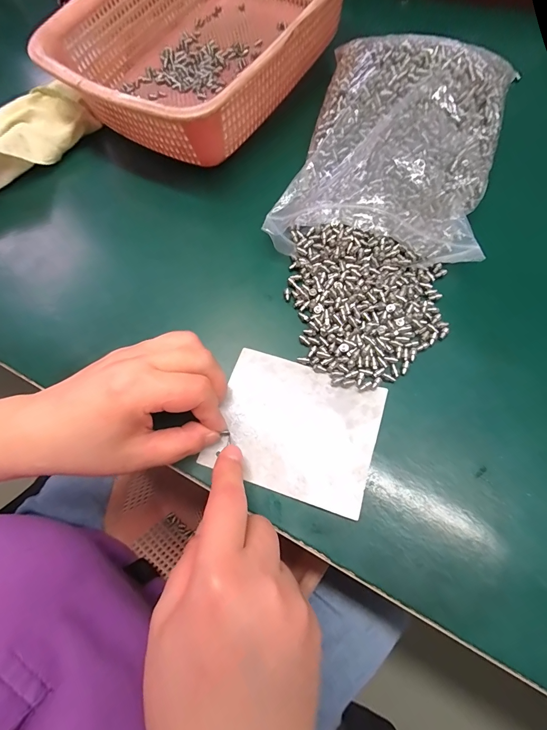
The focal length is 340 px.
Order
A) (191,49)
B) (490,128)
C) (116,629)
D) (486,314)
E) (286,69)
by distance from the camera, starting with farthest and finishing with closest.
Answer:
(486,314), (191,49), (286,69), (490,128), (116,629)

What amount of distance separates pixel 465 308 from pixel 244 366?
0.625 meters

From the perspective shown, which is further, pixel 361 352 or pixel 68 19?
pixel 68 19

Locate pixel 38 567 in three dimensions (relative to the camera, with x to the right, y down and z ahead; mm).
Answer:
(-135, 116, 196)

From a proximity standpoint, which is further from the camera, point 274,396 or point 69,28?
point 69,28

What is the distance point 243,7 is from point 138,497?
1.967 ft

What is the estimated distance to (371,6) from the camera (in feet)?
1.475

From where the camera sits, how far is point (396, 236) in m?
0.280

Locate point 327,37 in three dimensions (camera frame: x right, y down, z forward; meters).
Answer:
(0.057, -0.344, 0.358)

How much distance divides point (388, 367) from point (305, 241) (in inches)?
4.97

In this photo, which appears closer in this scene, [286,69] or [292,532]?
[292,532]

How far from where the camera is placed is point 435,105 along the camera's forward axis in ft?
0.917

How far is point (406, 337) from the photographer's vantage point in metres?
0.251

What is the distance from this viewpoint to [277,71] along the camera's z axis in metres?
0.310

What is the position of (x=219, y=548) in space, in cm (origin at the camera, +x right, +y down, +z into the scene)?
(-2.4, 8.0, 15.0)

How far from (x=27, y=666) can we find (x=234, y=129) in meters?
0.394

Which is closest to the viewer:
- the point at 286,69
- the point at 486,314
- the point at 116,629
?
the point at 116,629

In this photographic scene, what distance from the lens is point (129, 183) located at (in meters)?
0.339

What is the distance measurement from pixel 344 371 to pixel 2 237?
35.3 centimetres

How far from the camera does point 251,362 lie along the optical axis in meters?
0.254

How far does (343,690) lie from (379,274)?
1.233ft

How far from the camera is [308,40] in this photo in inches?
12.82

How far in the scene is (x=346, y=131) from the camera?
0.294 m
